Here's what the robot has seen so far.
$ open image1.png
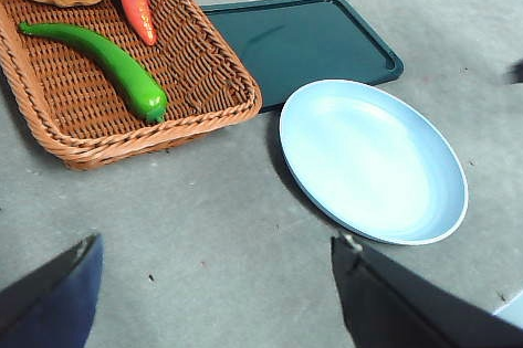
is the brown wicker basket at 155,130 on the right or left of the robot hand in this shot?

left

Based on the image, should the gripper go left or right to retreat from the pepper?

right

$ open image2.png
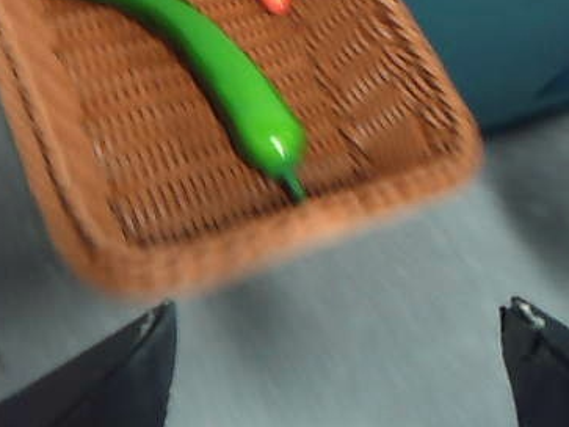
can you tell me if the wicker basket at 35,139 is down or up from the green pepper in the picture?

down

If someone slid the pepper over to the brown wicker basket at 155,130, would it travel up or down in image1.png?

down

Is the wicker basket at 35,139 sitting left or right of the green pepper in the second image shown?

left

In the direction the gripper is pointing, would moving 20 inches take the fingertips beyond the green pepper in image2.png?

yes

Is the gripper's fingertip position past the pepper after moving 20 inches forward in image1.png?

yes

